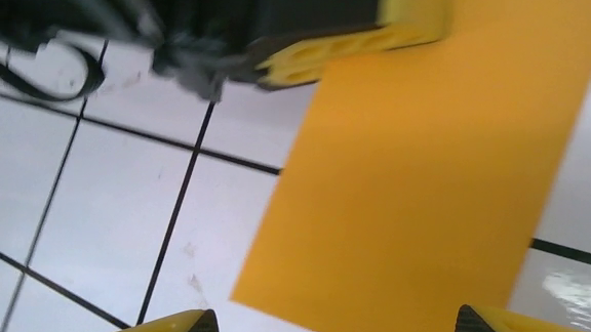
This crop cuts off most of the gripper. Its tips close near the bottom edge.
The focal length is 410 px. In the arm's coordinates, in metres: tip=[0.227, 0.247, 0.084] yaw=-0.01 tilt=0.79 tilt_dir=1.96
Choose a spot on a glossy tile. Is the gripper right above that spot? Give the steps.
Glossy tile: pixel (35, 136)
Where the gripper would land: (407, 308)
Error right in the image: about -0.241 m
Error up in the image: about 0.110 m
Image right, in the arm's axes = (cos(yaw), sin(yaw)) = (cos(-0.01), sin(-0.01)) = (1.000, -0.010)
Image up, in the arm's axes = (-sin(yaw), cos(yaw)) = (0.010, 1.000)
Move = error right * image right + error up * image up = -0.241 * (1.000, -0.010) + 0.110 * (0.010, 1.000) = (-0.240, 0.112) m
Target = tip + move = (0.227, 0.247) + (-0.240, 0.112) = (-0.013, 0.359) m
Length of the move = sqrt((-0.240)^2 + 0.112^2) = 0.265 m
Lined up (within 0.02 m)? 0.265 >= 0.02, so no
